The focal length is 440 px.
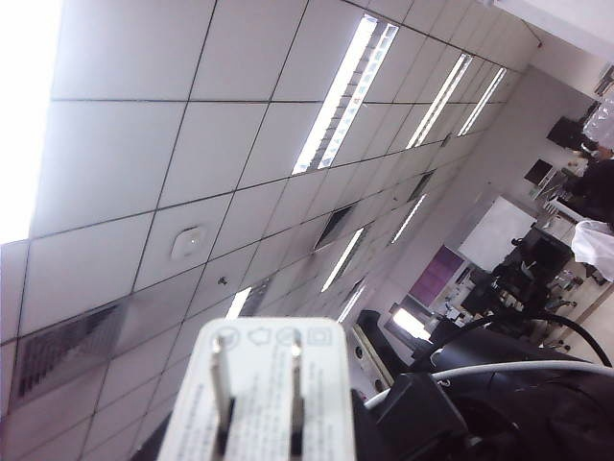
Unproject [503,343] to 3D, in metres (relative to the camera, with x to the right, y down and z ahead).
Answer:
(0.109, 0.065, 0.250)

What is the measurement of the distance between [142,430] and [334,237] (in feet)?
8.452

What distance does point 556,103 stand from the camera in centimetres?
692.7

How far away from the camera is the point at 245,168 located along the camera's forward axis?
8.425ft

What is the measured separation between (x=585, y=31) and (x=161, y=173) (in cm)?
172.5

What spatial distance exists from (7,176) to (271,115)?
4.401 ft

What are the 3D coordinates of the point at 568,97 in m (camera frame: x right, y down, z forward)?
(3.997, -2.057, 6.851)

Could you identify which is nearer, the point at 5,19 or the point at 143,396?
the point at 5,19

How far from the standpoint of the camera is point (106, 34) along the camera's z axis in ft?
4.683

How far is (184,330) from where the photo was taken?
3310 millimetres

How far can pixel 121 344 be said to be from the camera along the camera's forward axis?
272.1cm

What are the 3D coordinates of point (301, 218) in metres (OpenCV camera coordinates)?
(-0.094, -0.091, 3.713)

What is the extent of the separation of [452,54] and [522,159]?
3733mm

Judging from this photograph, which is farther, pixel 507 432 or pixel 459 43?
pixel 459 43

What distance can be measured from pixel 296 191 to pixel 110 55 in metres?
1.928

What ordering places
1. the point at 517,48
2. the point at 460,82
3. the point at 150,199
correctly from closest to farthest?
the point at 150,199, the point at 460,82, the point at 517,48

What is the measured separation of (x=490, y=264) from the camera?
24.024 ft

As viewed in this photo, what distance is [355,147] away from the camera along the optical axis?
3666mm

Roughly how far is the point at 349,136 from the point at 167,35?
201.4cm

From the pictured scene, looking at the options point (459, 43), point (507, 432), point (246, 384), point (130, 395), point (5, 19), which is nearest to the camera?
point (246, 384)

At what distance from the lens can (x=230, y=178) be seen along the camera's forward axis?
2510 mm

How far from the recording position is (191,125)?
6.521ft
